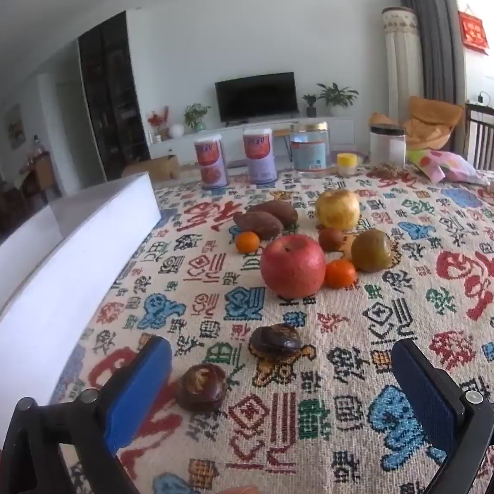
Query: which is nearer, the red apple near (294,261) or the yellow apple near (337,207)
Answer in a sentence.
Result: The nearer one is the red apple.
Query: How wide does the red apple near (294,261) measure (mm)? Tell me briefly.
Result: Close to 63 millimeters.
Query: What's the camera depth reading for the long white box near (78,232) (mm)? Tell me briefly.
Result: 256 millimeters from the camera.
